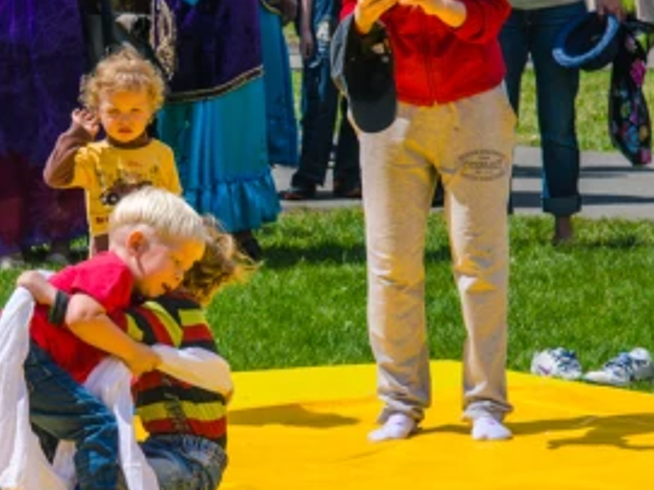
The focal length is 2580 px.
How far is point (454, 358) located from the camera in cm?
901

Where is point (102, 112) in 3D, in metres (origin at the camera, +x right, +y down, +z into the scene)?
(-0.68, -0.40, 7.76)

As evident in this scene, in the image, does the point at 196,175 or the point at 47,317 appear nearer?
the point at 47,317

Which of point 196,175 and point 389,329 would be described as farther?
point 196,175

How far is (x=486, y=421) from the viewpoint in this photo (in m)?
7.36

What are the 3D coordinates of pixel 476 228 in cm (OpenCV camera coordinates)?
(42, -5, 736)

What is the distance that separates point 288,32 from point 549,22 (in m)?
17.2

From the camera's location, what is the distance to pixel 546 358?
863 cm

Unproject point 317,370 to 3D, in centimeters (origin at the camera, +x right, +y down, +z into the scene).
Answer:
(-3, 41, 852)

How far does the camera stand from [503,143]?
7.35 m

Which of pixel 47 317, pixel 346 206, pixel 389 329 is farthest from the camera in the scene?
pixel 346 206

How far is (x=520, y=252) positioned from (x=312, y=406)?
3654mm

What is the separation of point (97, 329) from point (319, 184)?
28.1ft

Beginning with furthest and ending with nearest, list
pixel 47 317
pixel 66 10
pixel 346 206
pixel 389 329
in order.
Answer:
pixel 346 206 > pixel 66 10 > pixel 389 329 > pixel 47 317

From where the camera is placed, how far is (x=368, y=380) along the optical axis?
833cm

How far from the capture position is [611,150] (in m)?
16.3

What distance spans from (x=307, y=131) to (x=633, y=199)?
1786 mm

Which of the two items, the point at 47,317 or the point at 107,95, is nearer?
the point at 47,317

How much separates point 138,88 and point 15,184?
3.43m

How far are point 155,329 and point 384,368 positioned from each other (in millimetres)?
1546

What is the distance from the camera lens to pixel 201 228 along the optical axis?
6.09 metres

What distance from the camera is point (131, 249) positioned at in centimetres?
602

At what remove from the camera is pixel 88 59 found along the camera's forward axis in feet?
36.7
